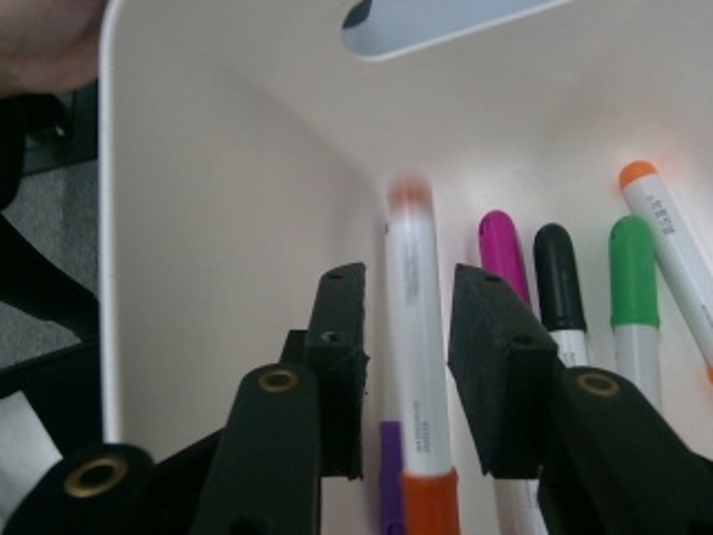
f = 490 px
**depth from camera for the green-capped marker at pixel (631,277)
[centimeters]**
About 18.3 cm from the camera.

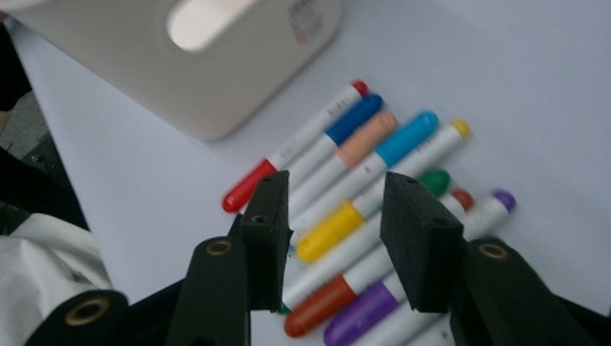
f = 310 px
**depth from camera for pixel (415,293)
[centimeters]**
About 7.4 cm from the camera.

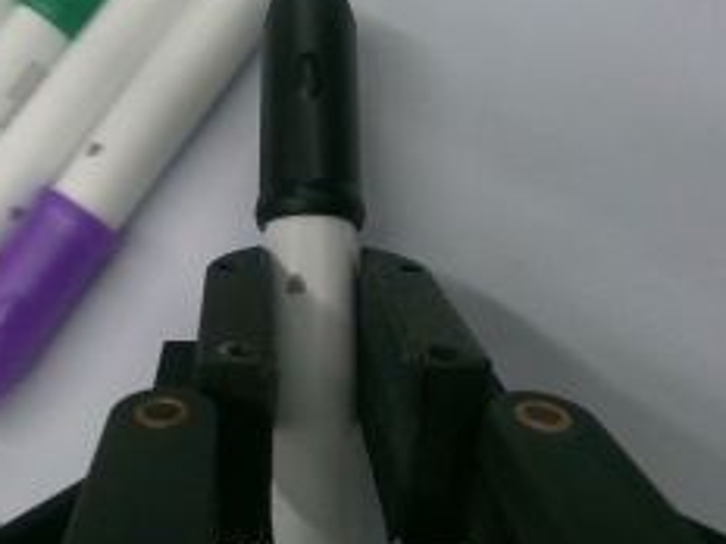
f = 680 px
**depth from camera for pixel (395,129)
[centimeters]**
About 12.9 cm from the camera.

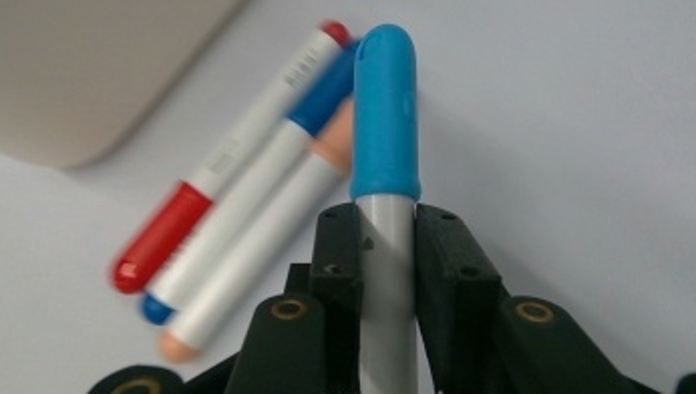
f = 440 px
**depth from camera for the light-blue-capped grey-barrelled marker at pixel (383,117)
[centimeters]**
About 10.8 cm from the camera.

